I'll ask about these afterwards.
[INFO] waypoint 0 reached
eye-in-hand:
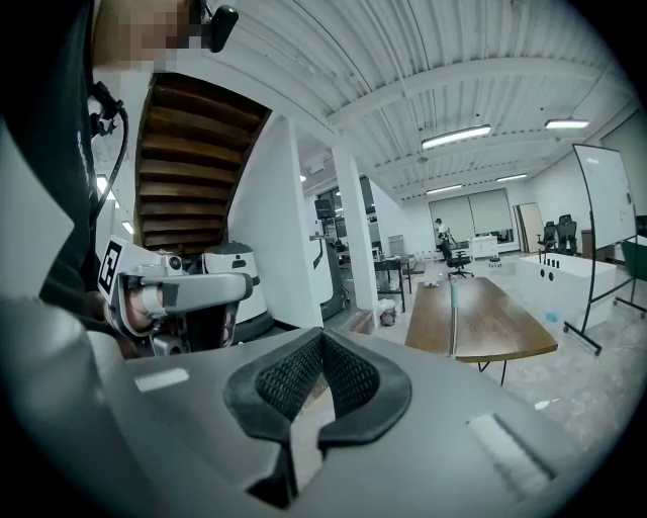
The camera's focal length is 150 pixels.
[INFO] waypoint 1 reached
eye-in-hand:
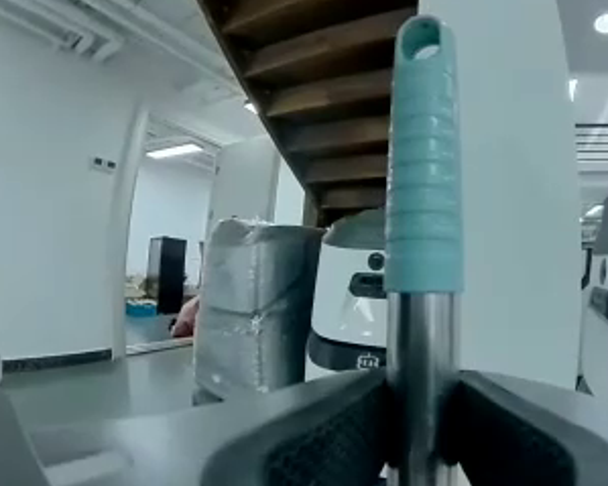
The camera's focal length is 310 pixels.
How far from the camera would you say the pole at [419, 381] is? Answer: 0.08 m
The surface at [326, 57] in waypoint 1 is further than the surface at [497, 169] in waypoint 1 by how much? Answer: 1.33 m
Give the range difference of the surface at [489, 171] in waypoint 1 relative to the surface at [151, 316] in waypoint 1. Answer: -4.13 m
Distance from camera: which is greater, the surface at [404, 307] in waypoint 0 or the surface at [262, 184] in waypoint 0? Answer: The surface at [404, 307] in waypoint 0
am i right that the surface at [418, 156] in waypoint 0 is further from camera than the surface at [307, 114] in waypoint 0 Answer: Yes
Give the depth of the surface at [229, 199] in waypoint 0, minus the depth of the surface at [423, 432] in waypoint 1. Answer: 1.82 m
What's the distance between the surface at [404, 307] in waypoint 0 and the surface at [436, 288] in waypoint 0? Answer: 1.37 m
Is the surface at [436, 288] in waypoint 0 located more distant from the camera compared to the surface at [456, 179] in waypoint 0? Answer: No
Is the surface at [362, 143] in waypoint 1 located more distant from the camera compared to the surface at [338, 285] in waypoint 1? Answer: Yes
